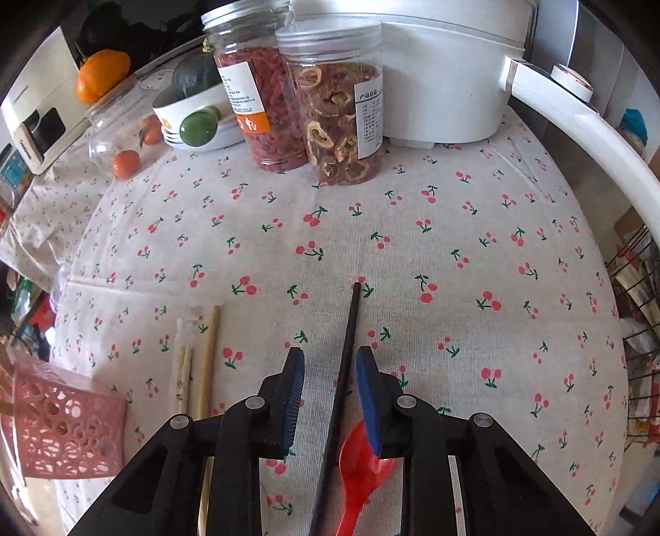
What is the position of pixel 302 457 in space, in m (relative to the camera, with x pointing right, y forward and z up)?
(-0.015, 0.111, -0.087)

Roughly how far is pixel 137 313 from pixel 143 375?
0.049 meters

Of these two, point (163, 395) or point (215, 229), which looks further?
point (215, 229)

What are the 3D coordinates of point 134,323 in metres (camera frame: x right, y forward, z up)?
(-0.150, 0.149, -0.025)

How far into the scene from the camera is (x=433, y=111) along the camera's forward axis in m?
0.143

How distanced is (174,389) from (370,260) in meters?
0.148

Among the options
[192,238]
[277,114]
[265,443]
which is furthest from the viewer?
[192,238]

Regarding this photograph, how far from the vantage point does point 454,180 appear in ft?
0.561

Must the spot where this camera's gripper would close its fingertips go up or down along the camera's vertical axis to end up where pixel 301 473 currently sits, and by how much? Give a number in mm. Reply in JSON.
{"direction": "down", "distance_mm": 59}

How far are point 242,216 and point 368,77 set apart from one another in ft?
0.419

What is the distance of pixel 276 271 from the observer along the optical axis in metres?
0.153

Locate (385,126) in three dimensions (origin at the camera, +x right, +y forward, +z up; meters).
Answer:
(0.041, 0.164, 0.127)

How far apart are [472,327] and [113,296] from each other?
273mm

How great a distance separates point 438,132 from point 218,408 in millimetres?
248

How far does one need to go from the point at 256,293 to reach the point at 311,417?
7.9 cm

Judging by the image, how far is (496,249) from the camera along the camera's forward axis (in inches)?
5.70

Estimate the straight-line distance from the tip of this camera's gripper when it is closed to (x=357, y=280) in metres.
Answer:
0.048

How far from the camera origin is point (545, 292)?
0.420 feet

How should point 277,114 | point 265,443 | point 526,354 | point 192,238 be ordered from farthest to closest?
point 192,238
point 277,114
point 526,354
point 265,443

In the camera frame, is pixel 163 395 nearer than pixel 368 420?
No

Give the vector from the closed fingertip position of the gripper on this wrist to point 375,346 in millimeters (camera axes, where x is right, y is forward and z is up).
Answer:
(22, 2, 7)

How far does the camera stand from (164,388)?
0.426 feet

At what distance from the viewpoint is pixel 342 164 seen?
0.159 metres

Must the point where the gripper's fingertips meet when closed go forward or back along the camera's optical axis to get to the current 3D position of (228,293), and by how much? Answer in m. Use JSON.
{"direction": "forward", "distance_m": 0.022}

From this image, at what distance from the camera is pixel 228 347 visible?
13.8 centimetres

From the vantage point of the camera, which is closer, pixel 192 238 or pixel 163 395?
pixel 163 395

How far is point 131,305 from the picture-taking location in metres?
0.156
